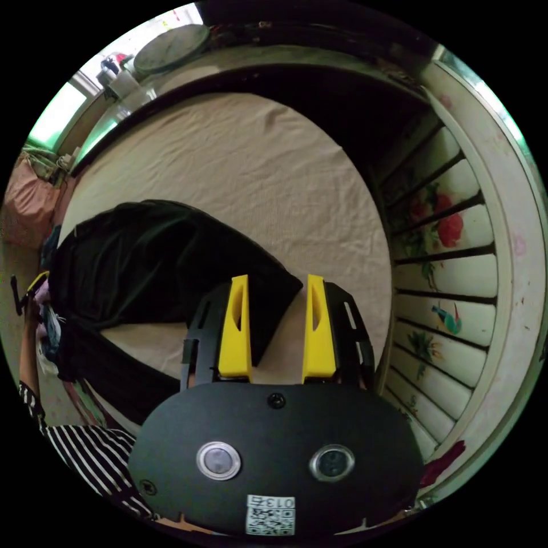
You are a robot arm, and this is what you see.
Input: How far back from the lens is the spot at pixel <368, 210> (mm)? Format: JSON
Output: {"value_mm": 196}
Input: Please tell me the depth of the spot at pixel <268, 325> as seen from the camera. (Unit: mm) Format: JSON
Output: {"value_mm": 186}
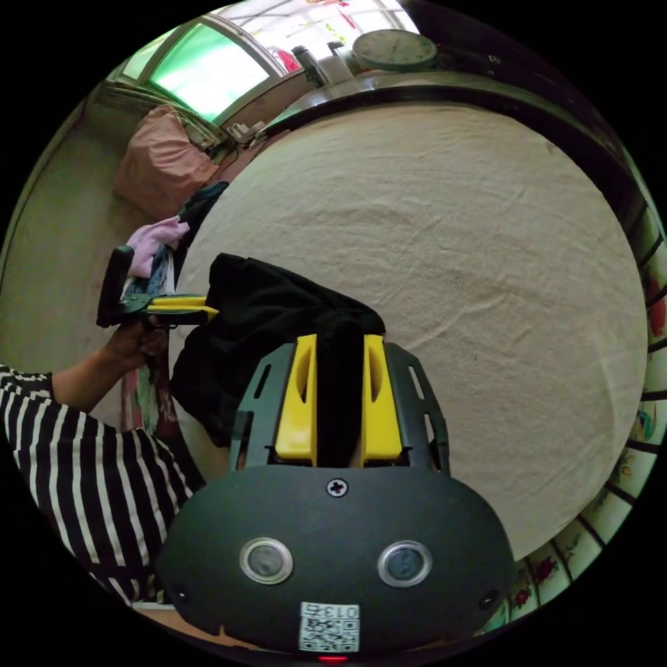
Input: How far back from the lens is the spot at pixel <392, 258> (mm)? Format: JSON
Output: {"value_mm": 207}
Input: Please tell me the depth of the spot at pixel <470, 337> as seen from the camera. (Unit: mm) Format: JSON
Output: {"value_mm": 159}
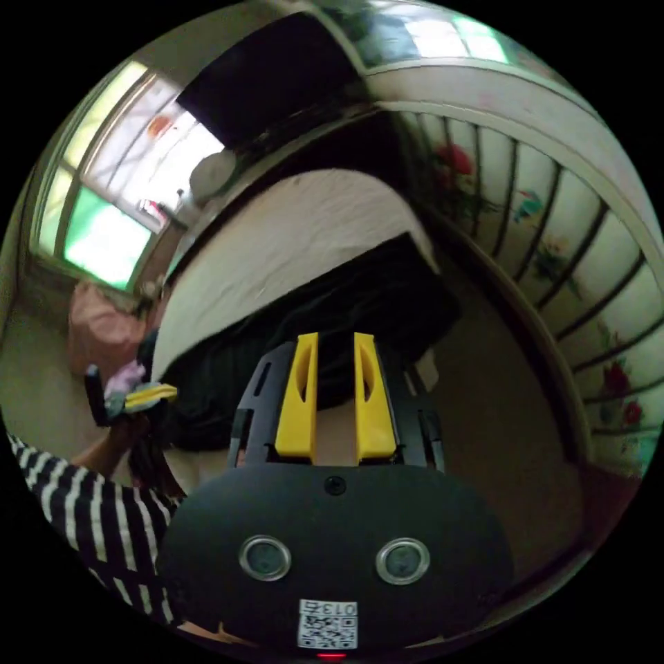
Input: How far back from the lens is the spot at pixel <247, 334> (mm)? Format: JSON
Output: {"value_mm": 366}
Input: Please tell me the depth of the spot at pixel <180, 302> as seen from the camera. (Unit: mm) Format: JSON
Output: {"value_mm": 650}
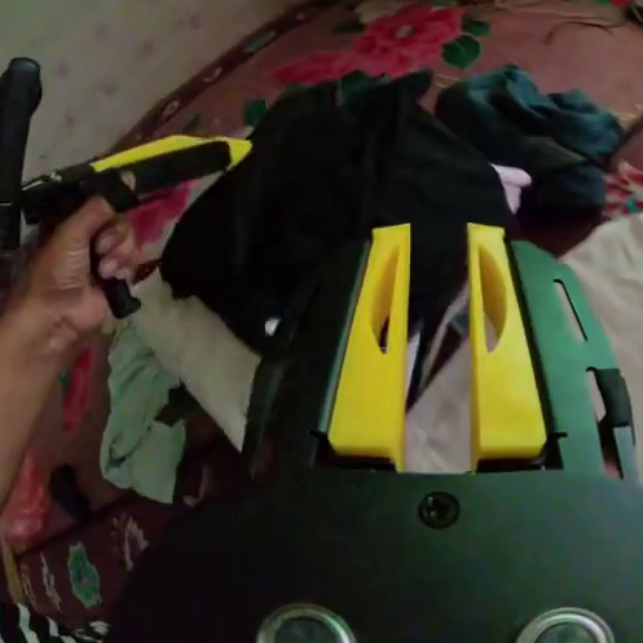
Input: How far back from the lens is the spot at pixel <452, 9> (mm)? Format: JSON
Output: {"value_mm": 824}
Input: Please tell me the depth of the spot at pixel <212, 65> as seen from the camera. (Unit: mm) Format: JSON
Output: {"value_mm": 1504}
